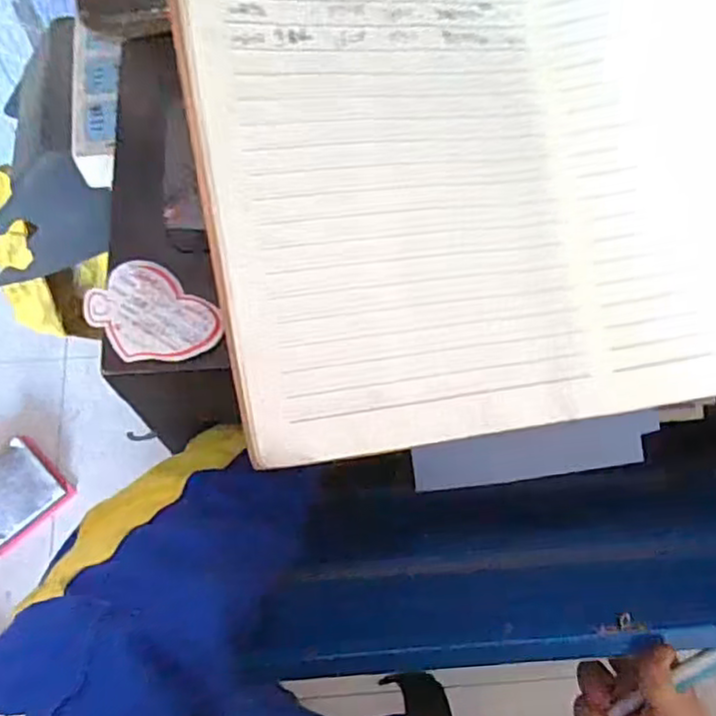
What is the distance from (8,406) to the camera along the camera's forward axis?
1.68 m

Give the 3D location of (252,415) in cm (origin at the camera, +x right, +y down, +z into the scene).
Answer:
(-4.7, 2.8, 28.8)

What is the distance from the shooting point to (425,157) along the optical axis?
324 millimetres

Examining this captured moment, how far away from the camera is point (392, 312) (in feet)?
1.00

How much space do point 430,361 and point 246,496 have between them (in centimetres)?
14.8

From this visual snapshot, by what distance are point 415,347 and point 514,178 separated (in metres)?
0.10

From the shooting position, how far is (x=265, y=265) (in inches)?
11.64

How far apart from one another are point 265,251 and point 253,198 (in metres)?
0.02

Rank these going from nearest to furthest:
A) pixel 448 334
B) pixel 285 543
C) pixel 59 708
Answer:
pixel 59 708, pixel 448 334, pixel 285 543

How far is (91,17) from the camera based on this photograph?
1.201ft

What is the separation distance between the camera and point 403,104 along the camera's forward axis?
32.8 cm

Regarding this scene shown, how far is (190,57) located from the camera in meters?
0.30

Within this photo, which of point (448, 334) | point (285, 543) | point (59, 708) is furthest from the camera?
point (285, 543)

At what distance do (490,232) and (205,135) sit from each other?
0.445 ft

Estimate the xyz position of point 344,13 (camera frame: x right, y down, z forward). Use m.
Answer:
(-0.006, -0.153, 0.324)

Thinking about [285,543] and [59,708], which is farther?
[285,543]

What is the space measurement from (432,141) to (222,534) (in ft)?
0.75

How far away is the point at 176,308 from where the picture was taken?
344 millimetres

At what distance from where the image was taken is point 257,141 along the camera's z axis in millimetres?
305

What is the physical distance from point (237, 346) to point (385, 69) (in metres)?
0.15

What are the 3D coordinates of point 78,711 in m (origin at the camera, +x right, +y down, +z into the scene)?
(-0.099, 0.126, 0.216)
